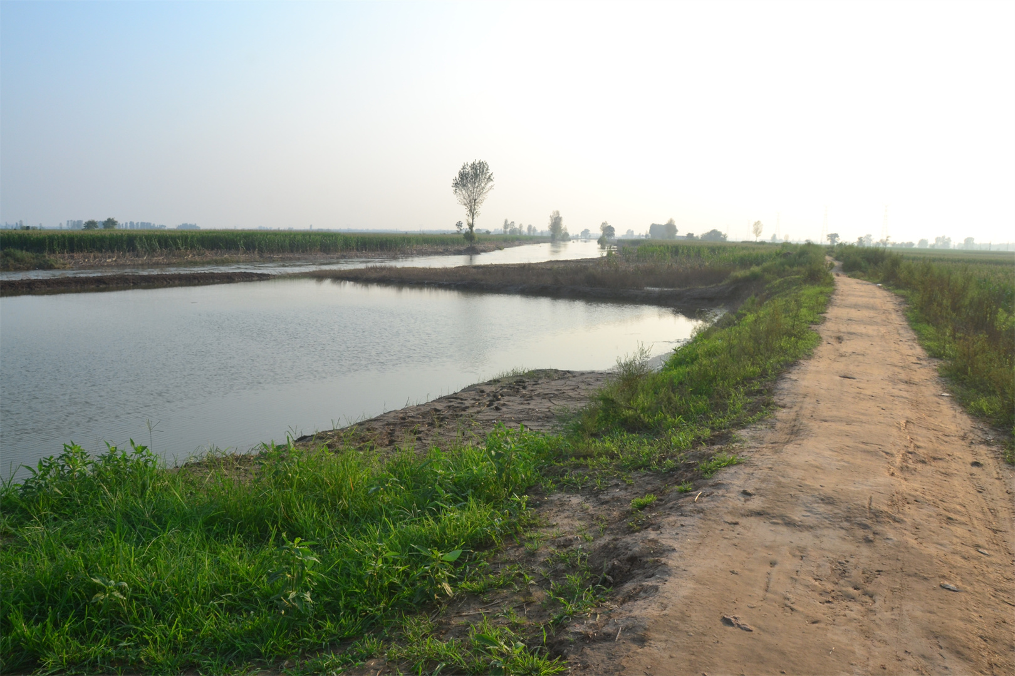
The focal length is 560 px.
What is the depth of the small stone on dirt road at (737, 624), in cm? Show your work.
Edges: (721, 618), (753, 628)
Physical span ~ 16.4 cm
Apparent span = sqrt((753 - 721)**2 + (628 - 618)**2) = 34 px
Depth = focal length * physical span / apparent span = 560 * 16.4 / 34 = 270.1 cm
